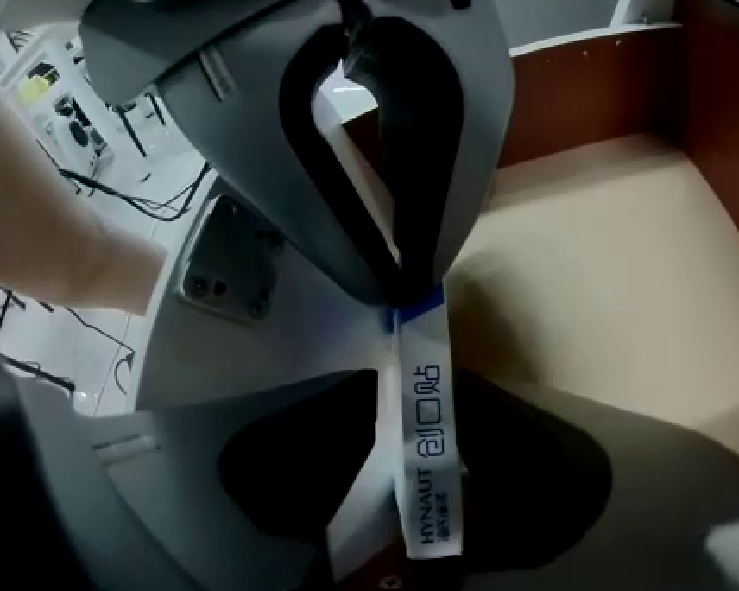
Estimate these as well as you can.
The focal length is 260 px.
1. Which is closer to where the photo was taken from, the spot at pixel <468, 78> or the spot at pixel <290, 375>?
The spot at pixel <468, 78>.
2. Need the farther of the spot at pixel <568, 228> and the open drawer at <627, 282> from the camera.
The spot at pixel <568, 228>.
3. Distance, the spot at pixel <568, 228> to the spot at pixel <468, 78>?
5.6 inches.
4. What is the true 3D distance from the open drawer at <627, 282> to the spot at pixel <603, 211>?
2.3 inches.
5. How far would I have to move to get from the spot at pixel <608, 189> to the spot at pixel <641, 118> in a straight line?
3.4 inches.
